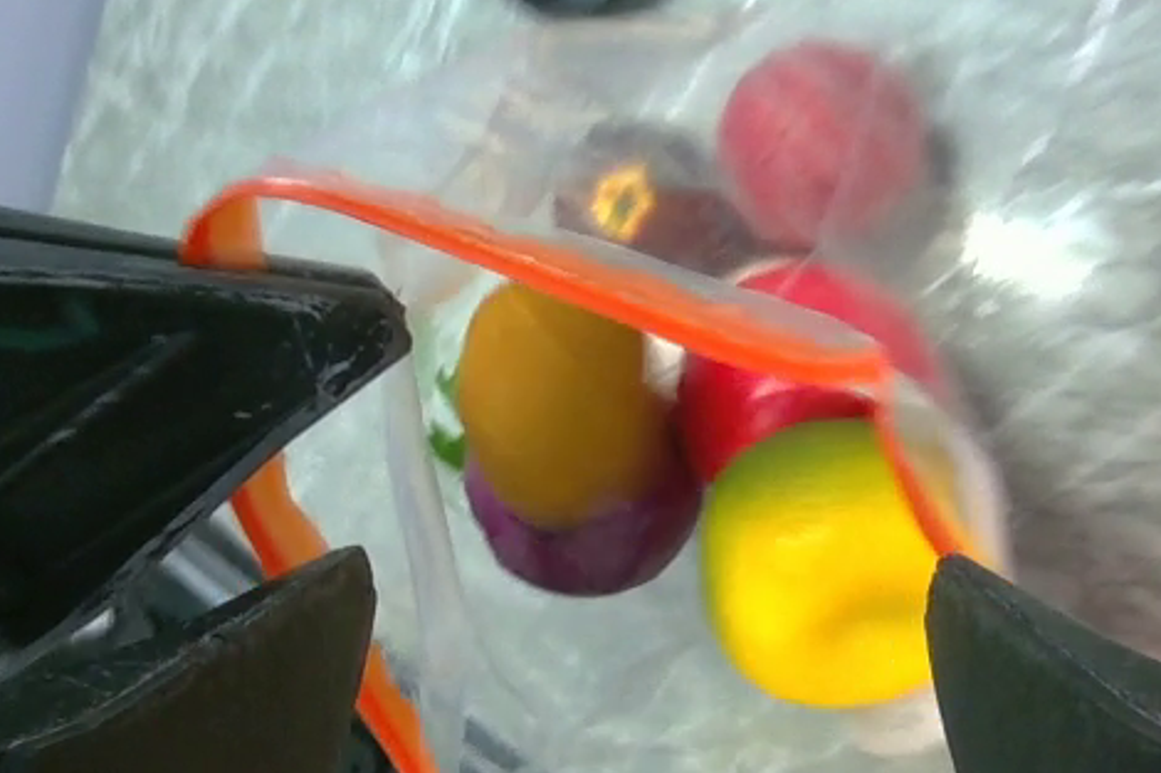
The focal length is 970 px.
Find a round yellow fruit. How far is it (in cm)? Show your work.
Position in the image: (818, 561)
Edges: (792, 428), (847, 704)
Apparent span = √((847 - 792)² + (704 - 428)²) = 281 px
Physical span ≈ 6.7 cm
Distance from the camera = focal length · physical span / apparent span = 970 · 6.7 / 281 = 23.1 cm
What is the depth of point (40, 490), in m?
0.145
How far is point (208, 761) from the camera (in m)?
0.100
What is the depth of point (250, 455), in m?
0.161
